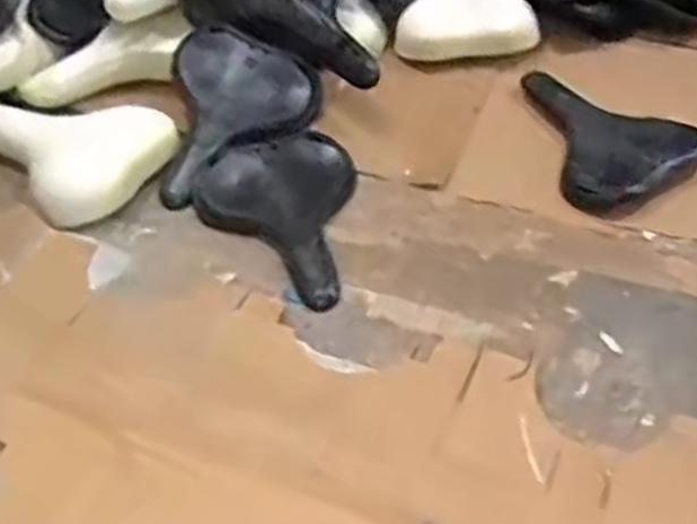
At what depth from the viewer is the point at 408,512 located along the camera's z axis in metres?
0.718

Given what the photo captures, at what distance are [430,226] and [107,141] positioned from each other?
406 millimetres

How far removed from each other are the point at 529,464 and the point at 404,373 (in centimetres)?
15.0

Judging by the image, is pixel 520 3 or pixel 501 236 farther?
pixel 520 3

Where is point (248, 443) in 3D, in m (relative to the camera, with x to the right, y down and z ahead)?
(-0.083, 0.153, 0.769)

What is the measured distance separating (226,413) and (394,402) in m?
0.148

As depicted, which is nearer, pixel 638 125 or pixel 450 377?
pixel 450 377

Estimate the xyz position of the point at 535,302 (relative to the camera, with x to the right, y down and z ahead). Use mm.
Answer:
(193, 41, 906)

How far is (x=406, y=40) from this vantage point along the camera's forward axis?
1224 millimetres

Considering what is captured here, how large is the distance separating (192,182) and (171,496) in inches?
16.77

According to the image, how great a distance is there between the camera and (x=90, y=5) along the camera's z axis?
1288 mm

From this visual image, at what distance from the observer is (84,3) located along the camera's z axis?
1.290m

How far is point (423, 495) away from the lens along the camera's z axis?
0.729m

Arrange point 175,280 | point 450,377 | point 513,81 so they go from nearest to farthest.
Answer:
point 450,377 → point 175,280 → point 513,81

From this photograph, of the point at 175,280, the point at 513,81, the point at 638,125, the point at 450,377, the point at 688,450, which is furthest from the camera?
the point at 513,81

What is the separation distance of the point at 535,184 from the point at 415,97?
20.1 cm

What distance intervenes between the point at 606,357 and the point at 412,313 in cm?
19.6

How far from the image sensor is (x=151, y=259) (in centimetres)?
99.5

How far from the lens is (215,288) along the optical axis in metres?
0.941

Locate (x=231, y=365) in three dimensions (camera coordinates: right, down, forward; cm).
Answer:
(-10.7, 9.5, 84.3)

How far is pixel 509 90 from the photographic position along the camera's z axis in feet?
3.850

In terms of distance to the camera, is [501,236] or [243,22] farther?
[243,22]

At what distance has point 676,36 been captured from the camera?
120.4 centimetres
